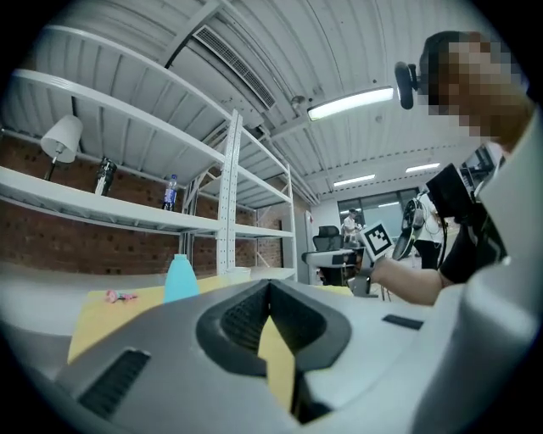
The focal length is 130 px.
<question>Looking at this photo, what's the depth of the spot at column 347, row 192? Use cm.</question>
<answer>Roughly 462.9 cm.</answer>
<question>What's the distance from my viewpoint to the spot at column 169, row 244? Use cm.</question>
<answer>Roughly 89.8 cm.</answer>
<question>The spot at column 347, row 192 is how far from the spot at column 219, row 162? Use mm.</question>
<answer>Roughly 5200 mm.</answer>
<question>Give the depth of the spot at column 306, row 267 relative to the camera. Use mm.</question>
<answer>Roughly 2161 mm.</answer>
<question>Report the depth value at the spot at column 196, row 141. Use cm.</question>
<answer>Roughly 57.4 cm.</answer>
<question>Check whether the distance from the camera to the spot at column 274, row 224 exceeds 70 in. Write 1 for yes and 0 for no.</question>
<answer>1</answer>
